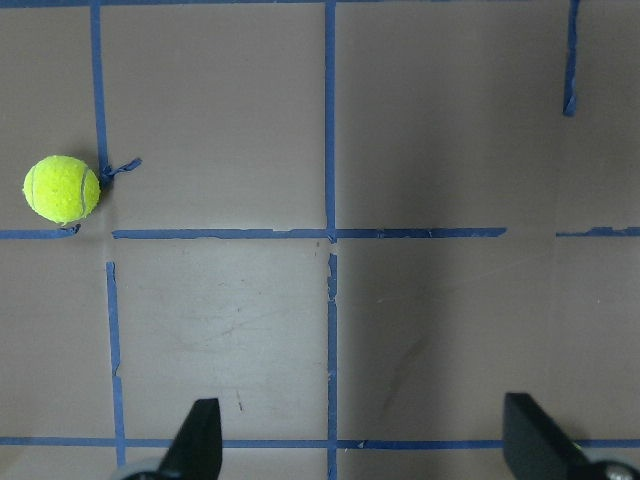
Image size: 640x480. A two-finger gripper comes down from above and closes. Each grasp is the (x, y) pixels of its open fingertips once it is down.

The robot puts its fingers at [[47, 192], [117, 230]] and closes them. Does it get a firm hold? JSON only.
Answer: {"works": false, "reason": "finger_hits_object"}

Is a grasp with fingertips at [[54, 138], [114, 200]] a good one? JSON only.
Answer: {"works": false, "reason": "slips"}

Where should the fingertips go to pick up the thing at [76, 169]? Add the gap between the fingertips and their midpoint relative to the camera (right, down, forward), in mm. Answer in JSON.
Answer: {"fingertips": [[63, 145], [69, 231]], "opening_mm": 86, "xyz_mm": [-257, -53, 465]}

